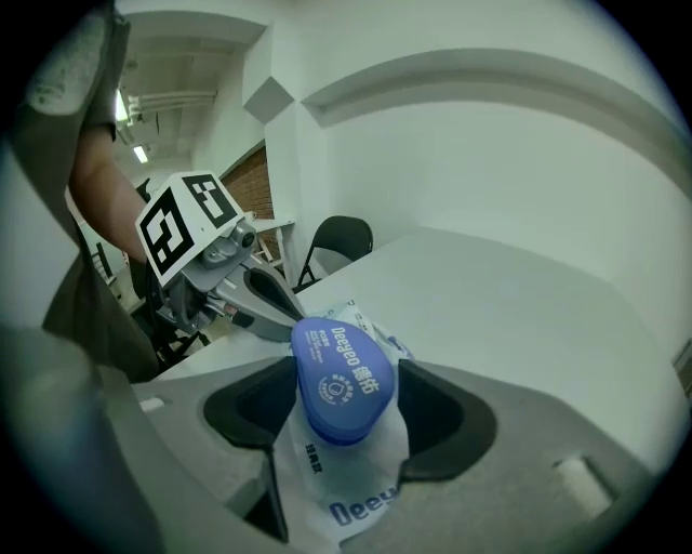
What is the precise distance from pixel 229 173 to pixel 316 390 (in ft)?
9.028

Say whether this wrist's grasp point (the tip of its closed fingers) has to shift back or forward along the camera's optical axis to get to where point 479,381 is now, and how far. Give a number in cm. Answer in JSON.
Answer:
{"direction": "back", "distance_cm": 6.0}

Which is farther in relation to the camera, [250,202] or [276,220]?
[250,202]

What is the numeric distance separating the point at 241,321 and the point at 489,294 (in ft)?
1.231

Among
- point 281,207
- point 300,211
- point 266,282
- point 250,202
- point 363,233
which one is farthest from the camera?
point 250,202

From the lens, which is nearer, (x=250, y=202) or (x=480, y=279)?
(x=480, y=279)

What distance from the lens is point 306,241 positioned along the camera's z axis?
1.013 m

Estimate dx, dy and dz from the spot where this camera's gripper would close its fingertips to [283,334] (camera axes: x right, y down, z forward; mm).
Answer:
(-59, 6, 49)

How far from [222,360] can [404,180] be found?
2.821 feet

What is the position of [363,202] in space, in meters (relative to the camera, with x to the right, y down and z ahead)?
(0.088, -0.412, 0.858)

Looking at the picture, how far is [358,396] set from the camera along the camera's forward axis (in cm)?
9.8

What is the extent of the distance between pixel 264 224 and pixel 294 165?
41.8 cm

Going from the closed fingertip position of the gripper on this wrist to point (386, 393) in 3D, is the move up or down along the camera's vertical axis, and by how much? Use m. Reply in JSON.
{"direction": "down", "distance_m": 0.028}

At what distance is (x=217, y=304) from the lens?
124mm

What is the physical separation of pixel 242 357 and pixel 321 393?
0.123 metres

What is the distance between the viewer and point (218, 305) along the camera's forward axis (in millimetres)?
125

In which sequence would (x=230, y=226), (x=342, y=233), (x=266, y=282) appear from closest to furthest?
(x=230, y=226) → (x=266, y=282) → (x=342, y=233)

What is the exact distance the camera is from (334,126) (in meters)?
0.732

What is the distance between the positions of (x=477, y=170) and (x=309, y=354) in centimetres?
79.6

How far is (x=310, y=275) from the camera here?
1.003 metres

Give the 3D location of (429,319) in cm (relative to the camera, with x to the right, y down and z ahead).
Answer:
(11.3, 5.9, 20.8)

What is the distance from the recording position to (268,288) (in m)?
0.181

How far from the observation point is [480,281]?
0.924 feet

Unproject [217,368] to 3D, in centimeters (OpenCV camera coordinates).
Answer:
(-14.6, 10.3, 14.0)

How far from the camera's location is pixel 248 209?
178.1 centimetres

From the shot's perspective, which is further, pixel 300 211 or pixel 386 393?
pixel 300 211

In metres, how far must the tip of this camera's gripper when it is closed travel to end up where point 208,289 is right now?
0.114
